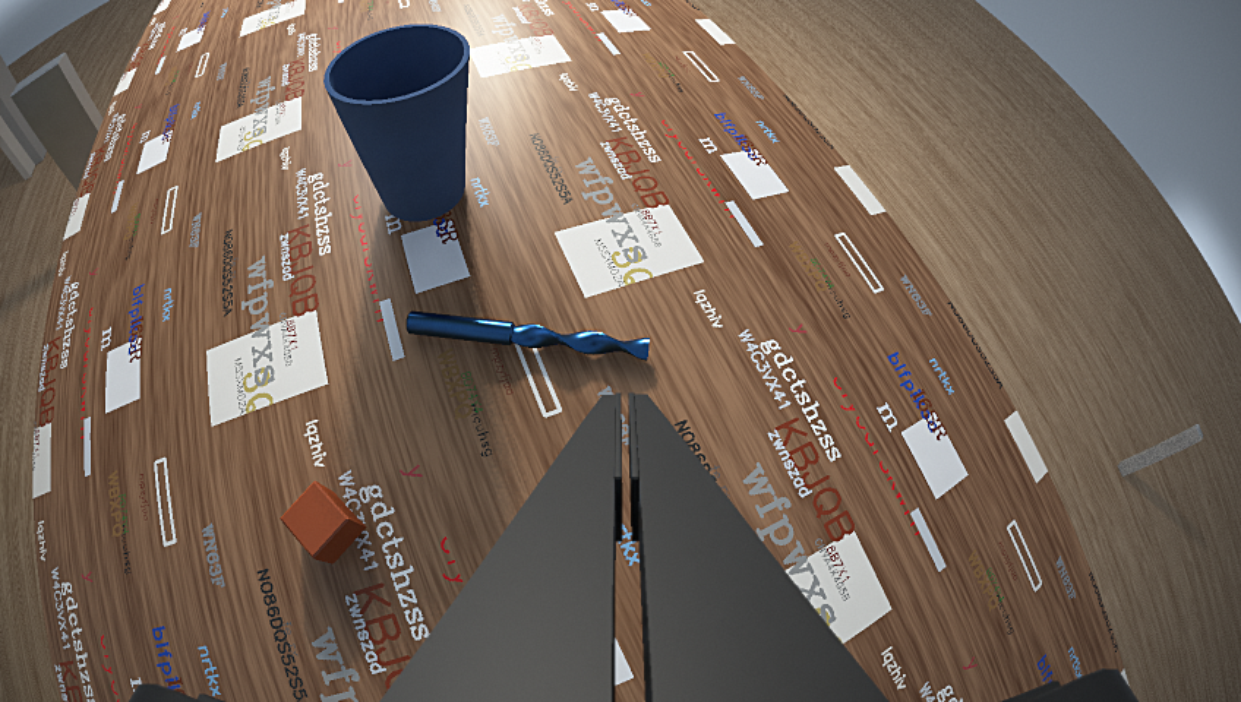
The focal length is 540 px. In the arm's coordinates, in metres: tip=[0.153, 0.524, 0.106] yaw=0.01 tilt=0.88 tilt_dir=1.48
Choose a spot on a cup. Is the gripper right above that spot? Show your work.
Cup: at (411, 126)
Spot straight below the gripper: (593, 504)
Gap right in the picture ≈ -0.098 m
Gap up in the picture ≈ 0.160 m
Picture right, in the arm's axes = (cos(yaw), sin(yaw)) = (cos(0.01), sin(0.01)) = (1.000, 0.010)
Picture up, in the arm's axes = (-sin(yaw), cos(yaw)) = (-0.010, 1.000)
Move = gap right × picture right + gap up × picture up = -0.098 × (1.000, 0.010) + 0.160 × (-0.010, 1.000) = (-0.100, 0.159) m
New position = tip + move = (0.153, 0.524) + (-0.100, 0.159) = (0.053, 0.683) m
Distance to move = √((-0.100)² + 0.159²) = 0.188 m
Lined up (within 0.02 m)? 0.188 ≥ 0.02, so no
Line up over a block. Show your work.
Block: at (322, 524)
Spot straight below the gripper: (593, 504)
Gap right in the picture ≈ -0.121 m
Gap up in the picture ≈ -0.022 m
Picture right, in the arm's axes = (cos(yaw), sin(yaw)) = (cos(0.01), sin(0.01)) = (1.000, 0.010)
Picture up, in the arm's axes = (-sin(yaw), cos(yaw)) = (-0.010, 1.000)
Move = gap right × picture right + gap up × picture up = -0.121 × (1.000, 0.010) + (-0.022) × (-0.010, 1.000) = (-0.121, -0.023) m
New position = tip + move = (0.153, 0.524) + (-0.121, -0.023) = (0.032, 0.501) m
Distance to move = √((-0.121)² + (-0.023)²) = 0.123 m
Lined up before moving (within 0.02 m)? 0.123 ≥ 0.02, so no
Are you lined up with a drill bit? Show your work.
Drill bit: at (518, 334)
Spot straight below the gripper: (593, 504)
Gap right in the picture ≈ -0.040 m
Gap up in the picture ≈ 0.085 m
Picture right, in the arm's axes = (cos(yaw), sin(yaw)) = (cos(0.01), sin(0.01)) = (1.000, 0.010)
Picture up, in the arm's axes = (-sin(yaw), cos(yaw)) = (-0.010, 1.000)
Move = gap right × picture right + gap up × picture up = -0.040 × (1.000, 0.010) + 0.085 × (-0.010, 1.000) = (-0.041, 0.085) m
New position = tip + move = (0.153, 0.524) + (-0.041, 0.085) = (0.112, 0.609) m
Distance to move = √((-0.041)² + 0.085²) = 0.094 m
Lined up (within 0.02 m)? 0.094 ≥ 0.02, so no
